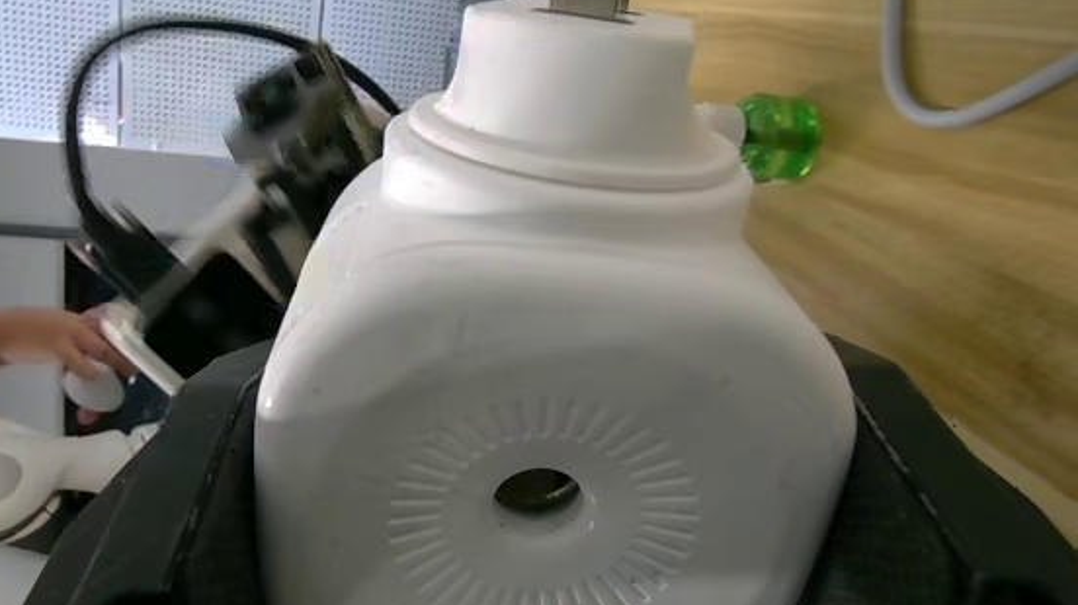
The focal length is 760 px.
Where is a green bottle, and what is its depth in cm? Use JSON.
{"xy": [780, 123], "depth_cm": 37.2}
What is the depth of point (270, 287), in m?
0.24
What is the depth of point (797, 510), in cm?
7.2
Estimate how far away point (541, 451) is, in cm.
7.1
